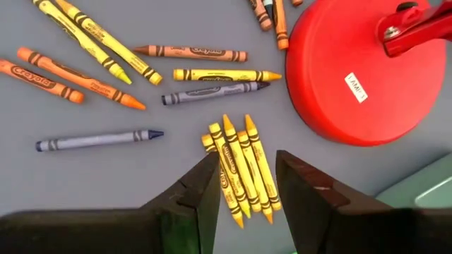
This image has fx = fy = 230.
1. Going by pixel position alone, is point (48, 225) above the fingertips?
Nope.
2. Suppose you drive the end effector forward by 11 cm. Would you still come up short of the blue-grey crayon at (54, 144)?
nope
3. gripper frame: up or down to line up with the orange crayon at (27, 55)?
Move up.
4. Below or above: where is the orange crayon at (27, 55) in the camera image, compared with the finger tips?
In the camera image, the orange crayon at (27, 55) is above the finger tips.
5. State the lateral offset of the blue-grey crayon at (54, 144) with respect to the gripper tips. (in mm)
Around 139 mm left.
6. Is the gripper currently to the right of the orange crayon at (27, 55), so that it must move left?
yep
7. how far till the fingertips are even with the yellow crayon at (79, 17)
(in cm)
It's 8.7 cm.
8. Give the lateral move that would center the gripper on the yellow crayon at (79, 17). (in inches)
4.6 in left.
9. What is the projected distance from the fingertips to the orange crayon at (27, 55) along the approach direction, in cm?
It's 7.2 cm.
